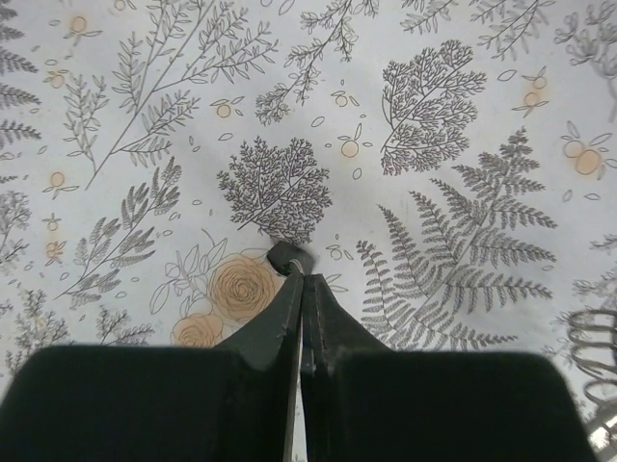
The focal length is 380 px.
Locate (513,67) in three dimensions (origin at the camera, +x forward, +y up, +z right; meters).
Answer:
(0.190, 0.086, 0.104)

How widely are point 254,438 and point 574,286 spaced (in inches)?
8.22

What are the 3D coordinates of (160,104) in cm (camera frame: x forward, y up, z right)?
(20.8, 7.3, -8.4)

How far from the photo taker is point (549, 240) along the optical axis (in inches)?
7.68

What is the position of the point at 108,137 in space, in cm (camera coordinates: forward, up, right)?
(21.2, 5.6, -11.6)

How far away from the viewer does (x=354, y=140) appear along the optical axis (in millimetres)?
200

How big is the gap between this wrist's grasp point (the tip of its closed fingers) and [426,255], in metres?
0.084

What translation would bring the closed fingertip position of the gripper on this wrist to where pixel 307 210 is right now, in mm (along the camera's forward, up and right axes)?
(56, 33, 2)

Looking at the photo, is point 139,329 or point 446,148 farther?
point 139,329

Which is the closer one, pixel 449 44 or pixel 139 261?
pixel 449 44

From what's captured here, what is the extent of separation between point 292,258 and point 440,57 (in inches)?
5.16

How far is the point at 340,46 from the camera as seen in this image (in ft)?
0.644

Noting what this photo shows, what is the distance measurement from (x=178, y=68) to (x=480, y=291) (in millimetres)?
205

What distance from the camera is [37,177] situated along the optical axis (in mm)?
218

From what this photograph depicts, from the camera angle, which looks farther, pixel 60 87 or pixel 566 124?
pixel 60 87

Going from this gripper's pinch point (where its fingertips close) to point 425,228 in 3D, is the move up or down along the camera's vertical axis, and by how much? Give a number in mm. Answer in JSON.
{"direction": "up", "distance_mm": 22}

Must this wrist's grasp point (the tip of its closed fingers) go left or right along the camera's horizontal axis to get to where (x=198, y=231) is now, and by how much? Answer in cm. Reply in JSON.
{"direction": "left", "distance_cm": 6.0}

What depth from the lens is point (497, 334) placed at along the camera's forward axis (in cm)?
20.1

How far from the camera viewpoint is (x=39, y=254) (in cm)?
22.2

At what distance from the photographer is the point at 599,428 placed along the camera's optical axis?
0.659 feet

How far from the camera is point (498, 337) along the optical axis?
0.661ft

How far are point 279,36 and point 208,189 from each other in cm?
9.1

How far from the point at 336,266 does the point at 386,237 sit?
31mm

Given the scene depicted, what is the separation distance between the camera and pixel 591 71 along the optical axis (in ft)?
0.611

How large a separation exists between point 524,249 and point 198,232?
17.8 cm
